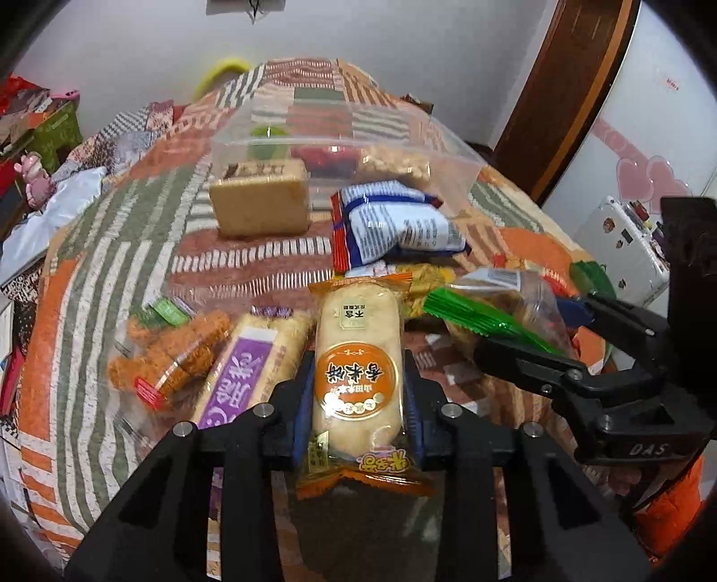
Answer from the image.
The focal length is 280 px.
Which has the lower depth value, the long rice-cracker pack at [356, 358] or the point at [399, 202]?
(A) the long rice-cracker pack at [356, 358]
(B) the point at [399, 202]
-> A
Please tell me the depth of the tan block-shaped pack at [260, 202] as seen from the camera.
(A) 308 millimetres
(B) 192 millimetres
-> B
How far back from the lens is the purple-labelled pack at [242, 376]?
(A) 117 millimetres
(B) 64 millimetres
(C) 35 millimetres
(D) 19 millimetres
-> A
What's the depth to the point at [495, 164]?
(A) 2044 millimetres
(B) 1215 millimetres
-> A
